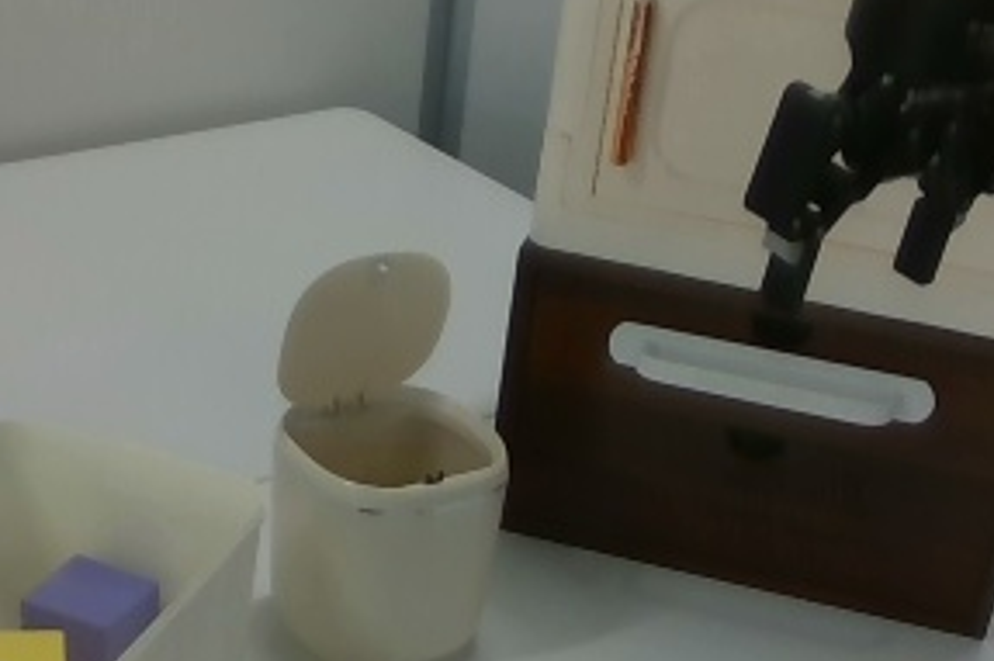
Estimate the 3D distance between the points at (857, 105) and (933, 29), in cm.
4.6
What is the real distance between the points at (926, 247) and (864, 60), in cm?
12.8
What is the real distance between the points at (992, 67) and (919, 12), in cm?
4.2
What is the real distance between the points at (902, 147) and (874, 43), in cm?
4.8
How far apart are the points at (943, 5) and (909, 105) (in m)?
0.055
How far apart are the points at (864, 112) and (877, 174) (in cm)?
3.1
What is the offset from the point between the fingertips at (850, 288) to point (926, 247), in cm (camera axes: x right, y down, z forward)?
3.9, -2.2, 1.1
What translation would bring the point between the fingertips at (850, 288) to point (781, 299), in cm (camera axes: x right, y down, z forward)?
-3.9, 1.1, -3.8
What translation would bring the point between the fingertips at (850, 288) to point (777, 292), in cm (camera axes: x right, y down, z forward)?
-4.1, 0.8, -3.9
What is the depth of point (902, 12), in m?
0.890
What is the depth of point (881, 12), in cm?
89.7
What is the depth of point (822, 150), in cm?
90.7
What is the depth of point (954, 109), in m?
0.946
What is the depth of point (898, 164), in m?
0.935
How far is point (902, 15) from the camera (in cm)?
89.1
